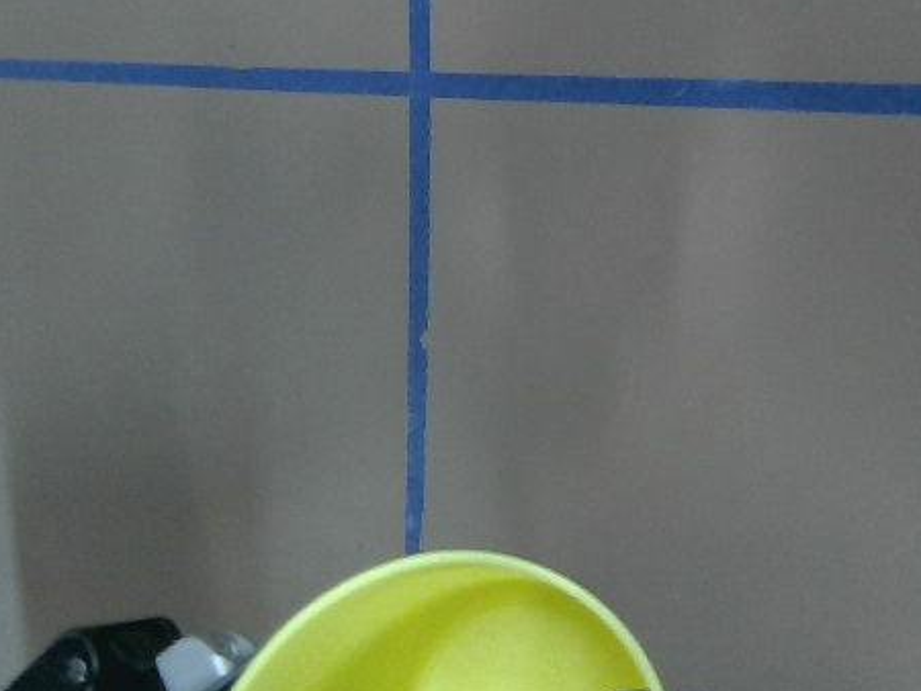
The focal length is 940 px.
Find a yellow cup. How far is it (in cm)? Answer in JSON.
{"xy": [441, 640], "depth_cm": 21.4}
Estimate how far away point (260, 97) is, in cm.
44.5
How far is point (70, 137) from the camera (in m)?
0.504
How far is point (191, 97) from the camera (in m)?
0.464
